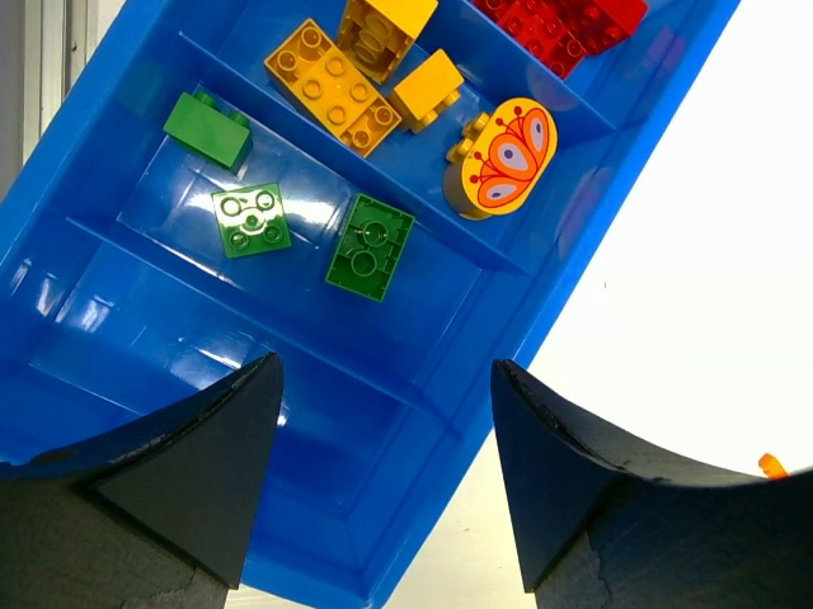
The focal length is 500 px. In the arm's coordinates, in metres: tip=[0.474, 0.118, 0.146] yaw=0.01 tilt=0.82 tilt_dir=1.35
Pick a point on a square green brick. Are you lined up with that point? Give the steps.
Square green brick: at (249, 212)
Where the gripper would land, going straight down: (338, 319)
Error right in the picture ≈ -0.044 m
Error up in the picture ≈ 0.054 m
Picture right, in the arm's axes = (cos(yaw), sin(yaw)) = (cos(0.01), sin(0.01)) = (1.000, 0.010)
Picture up, in the arm's axes = (-sin(yaw), cos(yaw)) = (-0.010, 1.000)
Move = error right · picture right + error up · picture up = -0.044 · (1.000, 0.010) + 0.054 · (-0.010, 1.000) = (-0.045, 0.054) m
Goal = tip + move = (0.474, 0.118) + (-0.045, 0.054) = (0.429, 0.172) m
Distance to move = √((-0.045)² + 0.054²) = 0.070 m
Lined up (within 0.02 m)? 0.070 ≥ 0.02, so no
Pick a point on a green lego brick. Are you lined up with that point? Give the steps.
Green lego brick: at (376, 231)
Where the gripper would land, going straight down: (338, 319)
Error right in the picture ≈ 0.018 m
Error up in the picture ≈ 0.048 m
Picture right, in the arm's axes = (cos(yaw), sin(yaw)) = (cos(0.01), sin(0.01)) = (1.000, 0.010)
Picture up, in the arm's axes = (-sin(yaw), cos(yaw)) = (-0.010, 1.000)
Move = error right · picture right + error up · picture up = 0.018 · (1.000, 0.010) + 0.048 · (-0.010, 1.000) = (0.018, 0.048) m
Goal = tip + move = (0.474, 0.118) + (0.018, 0.048) = (0.492, 0.166) m
Distance to move = √(0.018² + 0.048²) = 0.051 m
Lined up (within 0.02 m)? 0.051 ≥ 0.02, so no
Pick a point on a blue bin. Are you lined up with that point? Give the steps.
Blue bin: at (128, 311)
Where the gripper would land, going straight down: (338, 319)
Error right in the picture ≈ -0.105 m
Error up in the picture ≈ 0.006 m
Picture right, in the arm's axes = (cos(yaw), sin(yaw)) = (cos(0.01), sin(0.01)) = (1.000, 0.010)
Picture up, in the arm's axes = (-sin(yaw), cos(yaw)) = (-0.010, 1.000)
Move = error right · picture right + error up · picture up = -0.105 · (1.000, 0.010) + 0.006 · (-0.010, 1.000) = (-0.105, 0.005) m
Goal = tip + move = (0.474, 0.118) + (-0.105, 0.005) = (0.369, 0.123) m
Distance to move = √((-0.105)² + 0.005²) = 0.105 m
Lined up (within 0.02 m)? 0.105 ≥ 0.02, so no
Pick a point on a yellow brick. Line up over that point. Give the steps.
Yellow brick: at (424, 94)
Where the gripper would land, going straight down: (338, 319)
Error right in the picture ≈ 0.037 m
Error up in the picture ≈ 0.113 m
Picture right, in the arm's axes = (cos(yaw), sin(yaw)) = (cos(0.01), sin(0.01)) = (1.000, 0.010)
Picture up, in the arm's axes = (-sin(yaw), cos(yaw)) = (-0.010, 1.000)
Move = error right · picture right + error up · picture up = 0.037 · (1.000, 0.010) + 0.113 · (-0.010, 1.000) = (0.036, 0.113) m
Goal = tip + move = (0.474, 0.118) + (0.036, 0.113) = (0.510, 0.231) m
Distance to move = √(0.036² + 0.113²) = 0.119 m
Lined up to begin with (within 0.02 m)? 0.119 ≥ 0.02, so no
